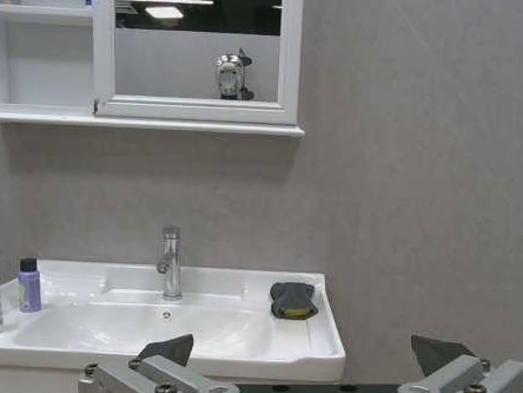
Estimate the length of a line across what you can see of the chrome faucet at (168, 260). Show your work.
True size ≈ 19.1 cm
Edges: (167, 225), (170, 299)
Size in the image = √((170 − 167)² + (299 − 225)²) = 74 px
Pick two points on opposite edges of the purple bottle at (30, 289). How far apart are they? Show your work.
True size ≈ 12.3 cm
Edges: (30, 257), (30, 312)
Size in the image = 312 − 257 = 55 px
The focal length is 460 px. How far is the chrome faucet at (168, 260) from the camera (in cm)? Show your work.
Depth = focal length × true size ÷ size in the image = 460 × 19.1 ÷ 74 = 118.7 cm
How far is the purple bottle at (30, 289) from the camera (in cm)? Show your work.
Depth = focal length × true size ÷ size in the image = 460 × 12.3 ÷ 55 = 102.9 cm
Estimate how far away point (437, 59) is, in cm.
109.9
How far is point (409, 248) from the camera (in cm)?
120.3
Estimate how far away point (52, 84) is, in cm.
115.4
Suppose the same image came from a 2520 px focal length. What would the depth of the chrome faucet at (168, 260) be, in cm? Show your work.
Depth = focal length × true size ÷ size in the image = 2520 × 19.1 ÷ 74 = 650.4 cm
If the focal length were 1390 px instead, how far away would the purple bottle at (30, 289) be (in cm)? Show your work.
Depth = focal length × true size ÷ size in the image = 1390 × 12.3 ÷ 55 = 310.9 cm
